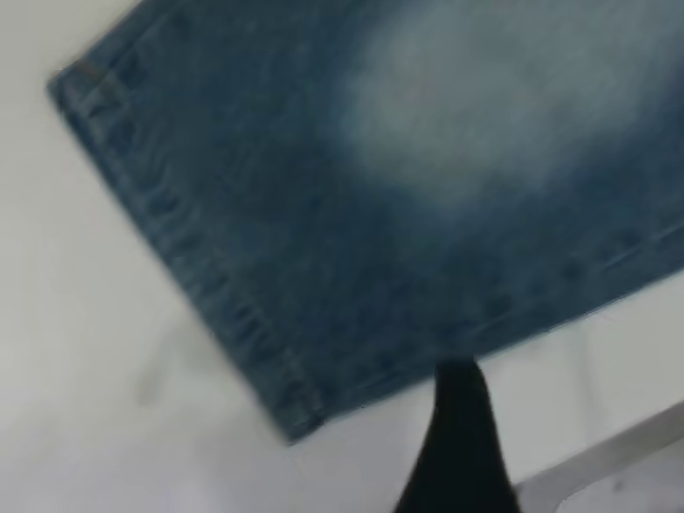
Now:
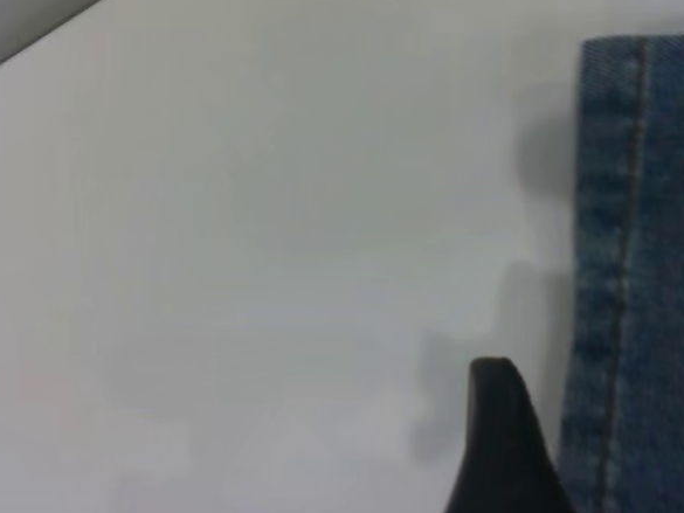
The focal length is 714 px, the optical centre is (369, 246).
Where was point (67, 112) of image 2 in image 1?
out of view
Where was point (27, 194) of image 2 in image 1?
out of view
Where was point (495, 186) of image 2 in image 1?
out of view
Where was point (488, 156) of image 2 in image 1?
out of view
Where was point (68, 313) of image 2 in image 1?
out of view
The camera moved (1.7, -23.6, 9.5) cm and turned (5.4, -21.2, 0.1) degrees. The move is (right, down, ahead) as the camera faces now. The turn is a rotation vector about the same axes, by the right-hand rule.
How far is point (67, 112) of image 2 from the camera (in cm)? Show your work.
In image 1: out of view, so can't triangulate
Depth: about 27.4 cm
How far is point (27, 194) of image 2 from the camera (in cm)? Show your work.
In image 1: out of view, so can't triangulate
Depth: about 27.7 cm
